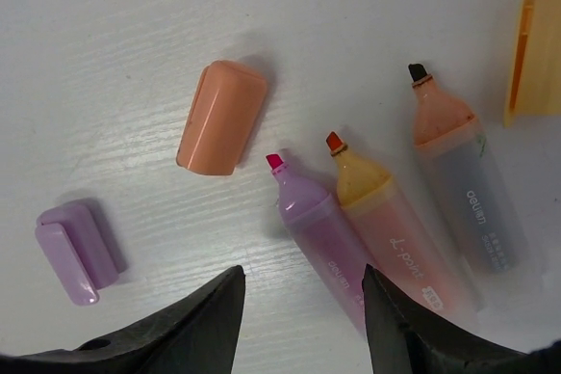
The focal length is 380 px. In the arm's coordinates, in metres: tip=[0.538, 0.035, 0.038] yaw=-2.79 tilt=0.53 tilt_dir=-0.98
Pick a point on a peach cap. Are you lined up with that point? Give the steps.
Peach cap: at (232, 91)
Spot straight below the gripper: (306, 265)
Offset right in the image ~ -0.023 m
Offset up in the image ~ 0.069 m
Image right, in the arm's axes = (cos(yaw), sin(yaw)) = (cos(-2.79), sin(-2.79)) = (-0.939, -0.344)
Image up, in the arm's axes = (-sin(yaw), cos(yaw)) = (0.344, -0.939)
Move = offset right * image right + offset up * image up = -0.023 * (-0.939, -0.344) + 0.069 * (0.344, -0.939) = (0.045, -0.057) m
New position = tip + move = (0.538, 0.035) + (0.045, -0.057) = (0.583, -0.022) m
Distance to move = sqrt(0.045**2 + (-0.057)**2) = 0.073 m
Lined up (within 0.02 m)? 0.073 >= 0.02, so no
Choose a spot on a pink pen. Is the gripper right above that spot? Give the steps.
Pink pen: at (313, 217)
Spot straight below the gripper: (306, 265)
Offset right in the image ~ 0.004 m
Offset up in the image ~ 0.022 m
Image right, in the arm's axes = (cos(yaw), sin(yaw)) = (cos(-2.79), sin(-2.79)) = (-0.939, -0.344)
Image up, in the arm's axes = (-sin(yaw), cos(yaw)) = (0.344, -0.939)
Move = offset right * image right + offset up * image up = 0.004 * (-0.939, -0.344) + 0.022 * (0.344, -0.939) = (0.004, -0.022) m
New position = tip + move = (0.538, 0.035) + (0.004, -0.022) = (0.542, 0.013) m
Distance to move = sqrt(0.004**2 + (-0.022)**2) = 0.022 m
Lined up (within 0.02 m)? 0.022 >= 0.02, so no
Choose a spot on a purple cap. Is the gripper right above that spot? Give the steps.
Purple cap: at (67, 233)
Spot straight below the gripper: (306, 265)
Offset right in the image ~ -0.103 m
Offset up in the image ~ 0.011 m
Image right, in the arm's axes = (cos(yaw), sin(yaw)) = (cos(-2.79), sin(-2.79)) = (-0.939, -0.344)
Image up, in the arm's axes = (-sin(yaw), cos(yaw)) = (0.344, -0.939)
Move = offset right * image right + offset up * image up = -0.103 * (-0.939, -0.344) + 0.011 * (0.344, -0.939) = (0.101, 0.025) m
New position = tip + move = (0.538, 0.035) + (0.101, 0.025) = (0.639, 0.060) m
Distance to move = sqrt(0.101**2 + 0.025**2) = 0.104 m
Lined up (within 0.02 m)? 0.104 >= 0.02, so no
